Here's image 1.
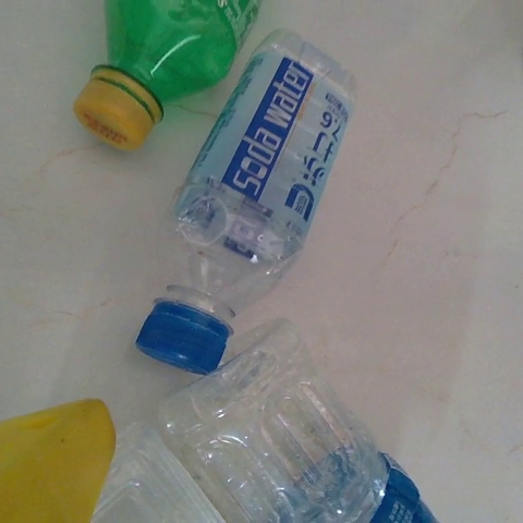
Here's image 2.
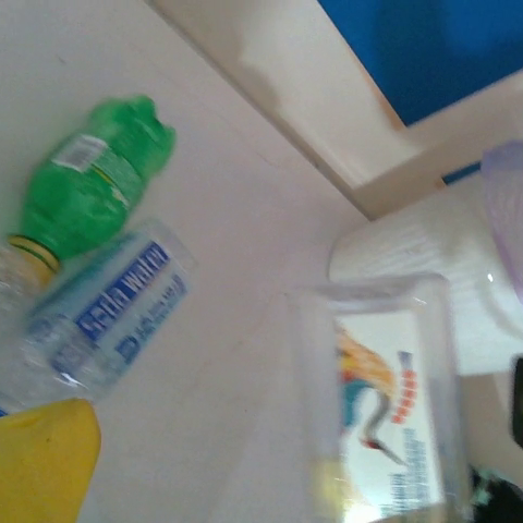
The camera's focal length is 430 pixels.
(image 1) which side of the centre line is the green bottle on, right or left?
left
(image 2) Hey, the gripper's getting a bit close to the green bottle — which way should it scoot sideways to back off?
right
